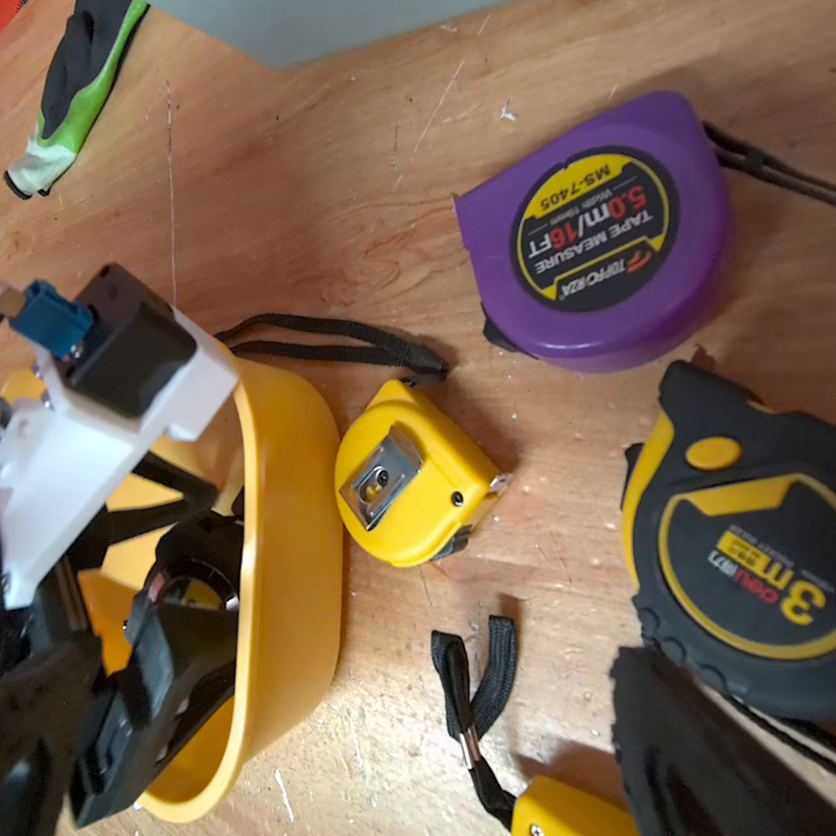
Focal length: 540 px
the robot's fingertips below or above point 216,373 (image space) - Below.
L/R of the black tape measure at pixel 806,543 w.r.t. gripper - Right.
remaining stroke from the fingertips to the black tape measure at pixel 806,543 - 24 millimetres.
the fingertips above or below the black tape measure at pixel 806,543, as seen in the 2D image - Below.
